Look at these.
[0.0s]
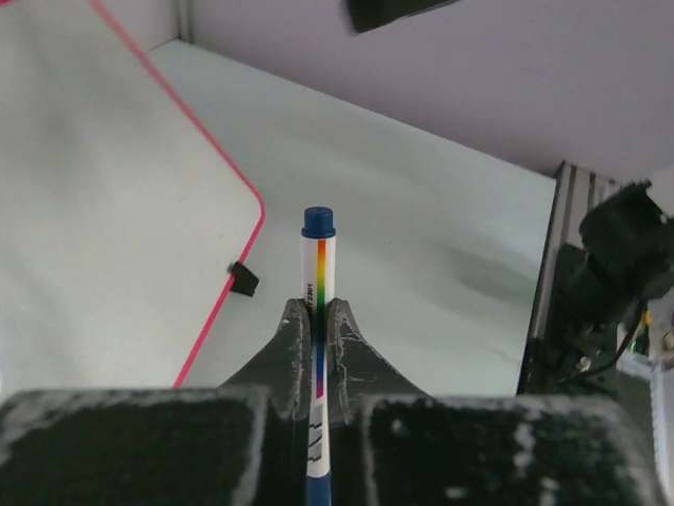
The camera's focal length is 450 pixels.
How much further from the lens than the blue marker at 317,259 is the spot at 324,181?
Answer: About 18.4in
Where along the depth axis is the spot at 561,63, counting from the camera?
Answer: About 25.4in
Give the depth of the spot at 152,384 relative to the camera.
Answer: About 13.2in
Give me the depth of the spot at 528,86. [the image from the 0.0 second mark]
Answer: About 26.8in
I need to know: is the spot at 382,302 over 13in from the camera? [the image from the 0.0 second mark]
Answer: Yep
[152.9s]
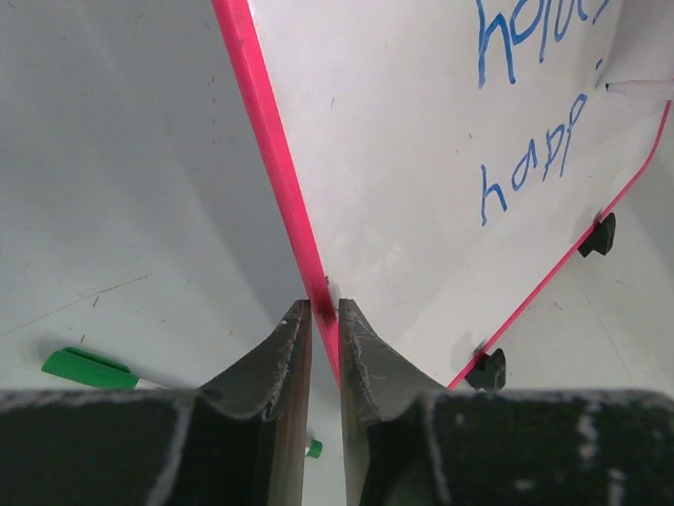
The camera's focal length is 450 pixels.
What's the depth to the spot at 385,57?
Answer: About 5.1in
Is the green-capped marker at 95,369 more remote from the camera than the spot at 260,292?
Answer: Nope
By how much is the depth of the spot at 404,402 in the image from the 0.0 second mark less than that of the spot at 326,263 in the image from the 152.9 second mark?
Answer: 4.4in
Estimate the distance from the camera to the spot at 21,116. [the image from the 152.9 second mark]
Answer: About 10.4in
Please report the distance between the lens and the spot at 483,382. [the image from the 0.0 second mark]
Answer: About 17.0in
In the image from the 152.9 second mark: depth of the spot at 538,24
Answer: About 7.0in
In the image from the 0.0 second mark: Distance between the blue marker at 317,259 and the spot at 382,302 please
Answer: About 13.8in
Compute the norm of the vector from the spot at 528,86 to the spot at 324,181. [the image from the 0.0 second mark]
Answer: About 13.7in
